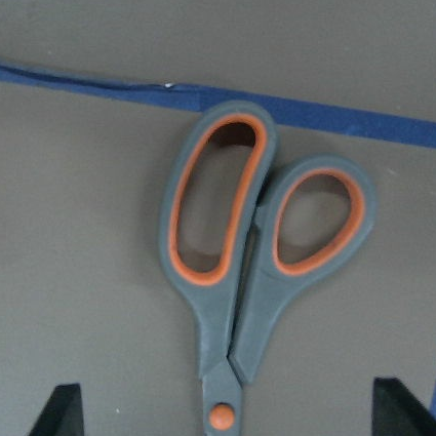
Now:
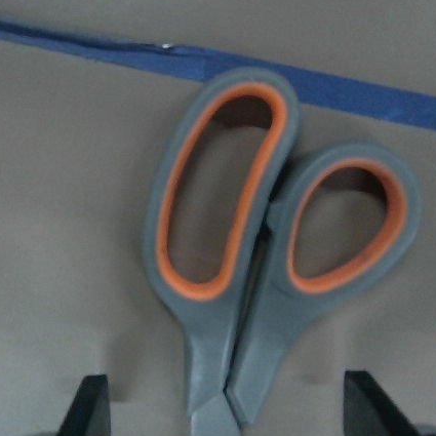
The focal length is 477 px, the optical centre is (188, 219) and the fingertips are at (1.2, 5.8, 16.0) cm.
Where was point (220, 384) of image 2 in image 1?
[224, 351]
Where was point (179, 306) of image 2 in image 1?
[188, 291]
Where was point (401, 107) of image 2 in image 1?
[358, 123]
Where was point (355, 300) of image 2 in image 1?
[328, 278]
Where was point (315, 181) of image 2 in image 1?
[291, 187]
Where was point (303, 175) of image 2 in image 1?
[282, 183]
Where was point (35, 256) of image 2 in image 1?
[70, 258]
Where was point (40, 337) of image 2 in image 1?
[77, 322]
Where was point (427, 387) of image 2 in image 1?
[390, 345]
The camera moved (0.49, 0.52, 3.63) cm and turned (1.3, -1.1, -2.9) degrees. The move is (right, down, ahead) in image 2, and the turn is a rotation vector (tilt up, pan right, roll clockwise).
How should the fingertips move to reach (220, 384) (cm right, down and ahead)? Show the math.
In image 1: (224, 351)
Lens distortion: small
Corrected for the turn = (224, 351) rotated by (-1.3, 1.1, 2.9) degrees = (226, 365)
Disparity in y = 365 - 384 = -19 px
Pixels from centre = 365 - 219 = 146 px
Depth = (focal length * move down - pixels from centre * move ahead) / disparity = (477 * 0.52 - 146 * 3.63) / (-19) = (248.04 - 529.98) / (-19) = -281.94 / (-19) = 14.8 cm
Right of the camera = (x - centre x) * depth / focal length = (220 - 188) * 14.8 / 477 = 1.0 cm
Down from the camera = (y - centre y) * depth / focal length = (384 - 219) * 14.8 / 477 = 5.1 cm
From the fingertips = (right, down, depth) - fingertips = (1.0, 5.1, 14.8) - (1.2, 5.8, 16.0) = (-0.2, -0.7, -1.2) cm
Is that point where the fingertips would close? yes
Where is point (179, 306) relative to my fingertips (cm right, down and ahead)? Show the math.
In image 1: (188, 291)
Lens distortion: small
Corrected for the turn = (188, 291) rotated by (-1.3, 1.1, 2.9) degrees = (193, 302)
Disparity in x = 193 - 179 = 14 px
Pixels from centre = 193 - 188 = 5 px
Depth = (focal length * move right - pixels from centre * move ahead) / disparity = (477 * 0.49 - 5 * 3.63) / 14 = (233.73 - 18.15) / 14 = 215.58 / 14 = 15.4 cm
Right of the camera = (x - centre x) * depth / focal length = (179 - 188) * 15.4 / 477 = -0.3 cm
Down from the camera = (y - centre y) * depth / focal length = (306 - 219) * 15.4 / 477 = 2.8 cm
From the fingertips = (right, down, depth) - fingertips = (-0.3, 2.8, 15.4) - (1.2, 5.8, 16.0) = (-1.5, -3.0, -0.6) cm
Is that point where the fingertips would close? no
